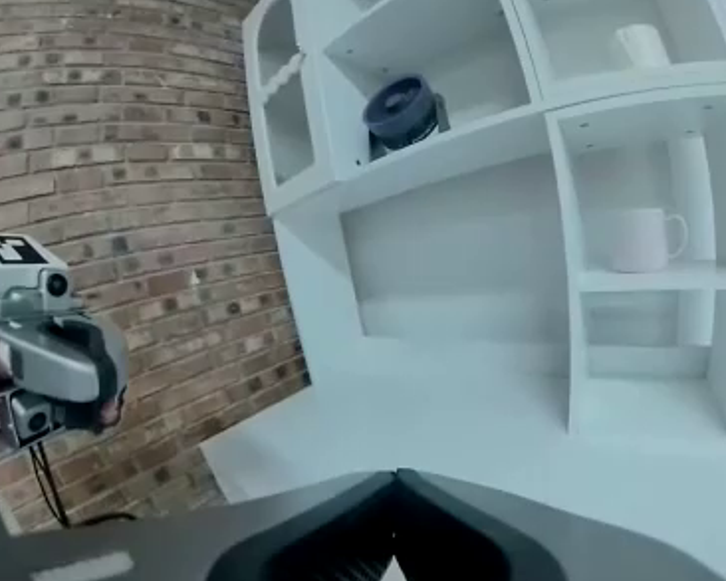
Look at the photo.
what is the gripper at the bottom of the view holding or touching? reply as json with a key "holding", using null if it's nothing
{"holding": null}
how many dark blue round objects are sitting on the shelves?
there's one dark blue round object on the shelves.
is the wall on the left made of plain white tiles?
no, the wall on the left is brown brick.
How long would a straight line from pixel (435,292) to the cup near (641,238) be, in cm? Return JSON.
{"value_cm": 57.0}
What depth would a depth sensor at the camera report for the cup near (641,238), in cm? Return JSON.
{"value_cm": 32.5}
